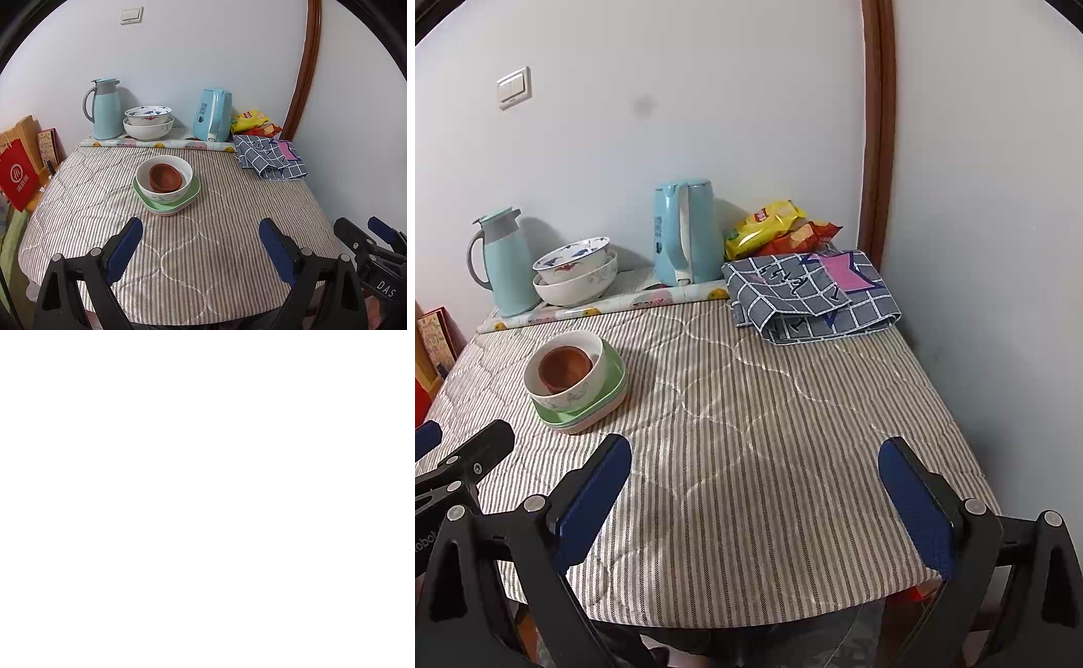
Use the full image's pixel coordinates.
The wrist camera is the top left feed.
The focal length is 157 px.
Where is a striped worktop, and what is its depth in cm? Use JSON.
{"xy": [216, 253], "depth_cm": 28.1}
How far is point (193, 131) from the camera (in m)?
0.607
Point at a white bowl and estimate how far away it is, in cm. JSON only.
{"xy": [164, 198], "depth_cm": 29.1}
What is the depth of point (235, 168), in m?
0.496
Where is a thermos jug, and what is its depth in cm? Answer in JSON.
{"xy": [105, 108], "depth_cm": 45.5}
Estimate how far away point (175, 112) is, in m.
0.641
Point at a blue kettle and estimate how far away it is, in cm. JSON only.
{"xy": [213, 115], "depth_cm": 46.6}
